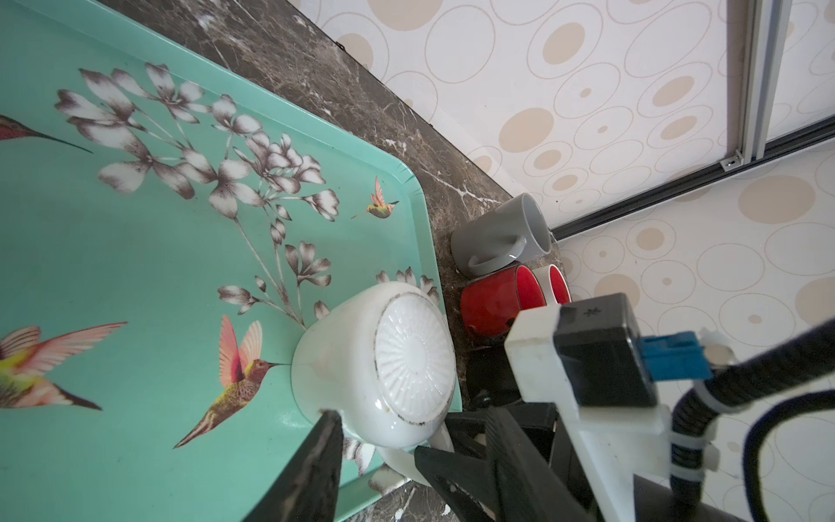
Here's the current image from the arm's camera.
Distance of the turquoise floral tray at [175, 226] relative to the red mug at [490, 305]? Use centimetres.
30 cm
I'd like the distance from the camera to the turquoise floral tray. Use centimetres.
18 cm
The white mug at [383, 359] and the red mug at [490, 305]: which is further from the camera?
the red mug
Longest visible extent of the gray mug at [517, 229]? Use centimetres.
14 cm
